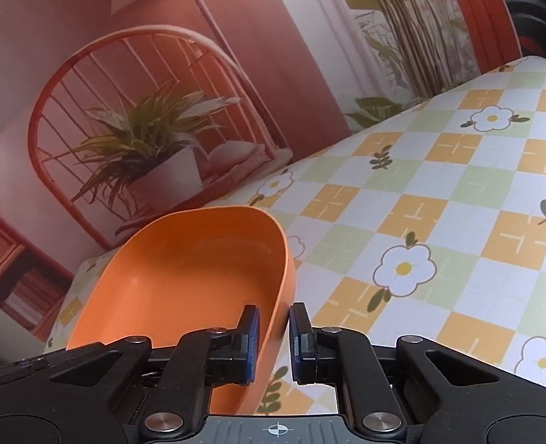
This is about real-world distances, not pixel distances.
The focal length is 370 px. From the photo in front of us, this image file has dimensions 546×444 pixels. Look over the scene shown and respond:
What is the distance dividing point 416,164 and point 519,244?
169mm

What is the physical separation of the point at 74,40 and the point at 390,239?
1.743ft

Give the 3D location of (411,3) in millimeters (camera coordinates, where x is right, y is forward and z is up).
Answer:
(235, 520, 372)

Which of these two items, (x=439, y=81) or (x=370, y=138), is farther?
(x=439, y=81)

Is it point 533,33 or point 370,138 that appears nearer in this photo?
point 370,138

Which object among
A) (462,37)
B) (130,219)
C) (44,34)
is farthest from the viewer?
(130,219)

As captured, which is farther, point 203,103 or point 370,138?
point 203,103

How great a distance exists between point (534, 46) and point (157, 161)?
2.697 feet

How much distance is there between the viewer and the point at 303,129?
25.70 inches

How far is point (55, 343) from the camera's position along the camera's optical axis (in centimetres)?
53.2

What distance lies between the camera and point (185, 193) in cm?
68.6

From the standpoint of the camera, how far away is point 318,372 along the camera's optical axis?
3.71 inches

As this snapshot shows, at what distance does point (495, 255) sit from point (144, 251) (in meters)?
0.273

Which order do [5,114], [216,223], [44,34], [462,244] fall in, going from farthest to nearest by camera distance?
[5,114], [44,34], [462,244], [216,223]

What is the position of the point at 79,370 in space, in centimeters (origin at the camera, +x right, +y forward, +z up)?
(-4.5, 7.3, -3.4)

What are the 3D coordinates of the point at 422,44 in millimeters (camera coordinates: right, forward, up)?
(263, 564, 314)

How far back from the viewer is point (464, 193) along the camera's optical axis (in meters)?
0.334

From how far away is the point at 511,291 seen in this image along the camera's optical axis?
24.2 centimetres

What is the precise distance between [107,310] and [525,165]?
391 millimetres

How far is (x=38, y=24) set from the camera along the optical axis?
17.05 inches

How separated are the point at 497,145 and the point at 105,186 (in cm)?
63.3

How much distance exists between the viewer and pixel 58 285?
75.1 cm

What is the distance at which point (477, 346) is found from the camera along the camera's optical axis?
0.754 ft
